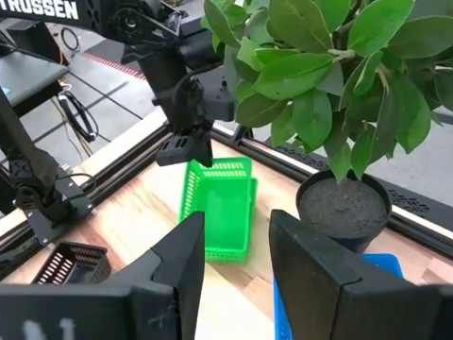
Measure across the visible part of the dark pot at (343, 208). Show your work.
Actual span ~ 12.2 cm
Edge pixels: (305, 181), (383, 226)
Apparent span = sqrt((383 - 305)**2 + (226 - 181)**2) = 90 px
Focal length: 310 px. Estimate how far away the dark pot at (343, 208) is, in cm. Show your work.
Distance = focal length * actual span / apparent span = 310 * 12.2 / 90 = 42.0 cm
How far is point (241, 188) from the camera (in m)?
0.61
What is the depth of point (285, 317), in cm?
38.3
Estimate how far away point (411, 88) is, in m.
0.20
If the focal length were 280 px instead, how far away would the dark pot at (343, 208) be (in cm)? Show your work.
Distance = focal length * actual span / apparent span = 280 * 12.2 / 90 = 38.0 cm
